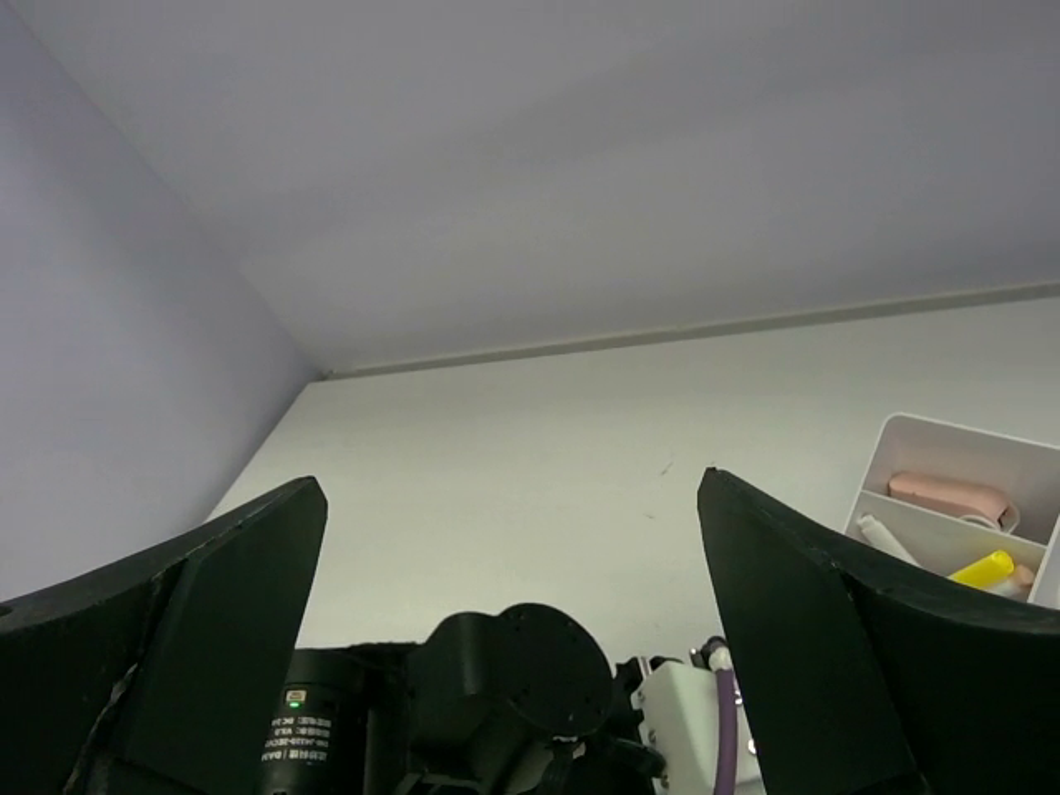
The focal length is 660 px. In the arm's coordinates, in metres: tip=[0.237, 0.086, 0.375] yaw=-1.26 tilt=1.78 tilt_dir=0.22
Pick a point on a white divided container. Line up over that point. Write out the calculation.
White divided container: at (921, 446)
Spot straight below the gripper: below the image
Error right in the image ≈ 0.157 m
Error up in the image ≈ 0.188 m
Image right, in the arm's axes = (cos(yaw), sin(yaw)) = (cos(-1.26), sin(-1.26)) = (0.306, -0.952)
Image up, in the arm's axes = (-sin(yaw), cos(yaw)) = (0.952, 0.306)
Move = error right × image right + error up × image up = 0.157 × (0.306, -0.952) + 0.188 × (0.952, 0.306) = (0.227, -0.092) m
Goal = tip + move = (0.237, 0.086) + (0.227, -0.092) = (0.464, -0.006) m
Distance to move = √(0.227² + (-0.092)²) = 0.245 m
Lined up before the move (within 0.02 m)? 0.245 ≥ 0.02, so no
